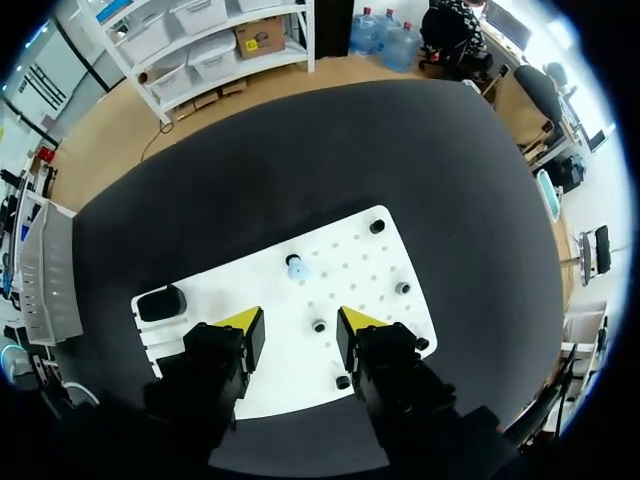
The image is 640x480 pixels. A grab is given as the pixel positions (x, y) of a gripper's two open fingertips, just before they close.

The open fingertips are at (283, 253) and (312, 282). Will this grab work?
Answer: Yes

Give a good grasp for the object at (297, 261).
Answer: [[277, 268], [315, 271]]

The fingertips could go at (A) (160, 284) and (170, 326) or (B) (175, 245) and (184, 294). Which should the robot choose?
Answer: A

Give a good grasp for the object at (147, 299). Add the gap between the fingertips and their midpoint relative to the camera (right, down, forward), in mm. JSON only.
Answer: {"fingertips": [[163, 280], [175, 328]], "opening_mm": 49, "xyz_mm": [-134, 69, 165]}

